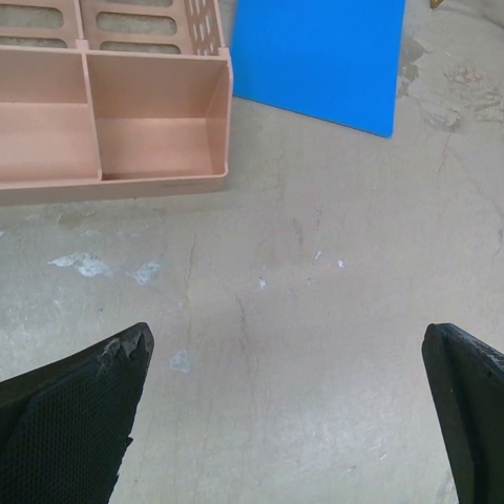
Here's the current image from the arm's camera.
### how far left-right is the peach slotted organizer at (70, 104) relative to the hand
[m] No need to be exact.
left: 0.16 m

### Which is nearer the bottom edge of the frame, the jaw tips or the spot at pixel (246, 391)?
the spot at pixel (246, 391)

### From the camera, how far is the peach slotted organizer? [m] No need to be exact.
around 0.30 m

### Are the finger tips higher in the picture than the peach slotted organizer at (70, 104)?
no

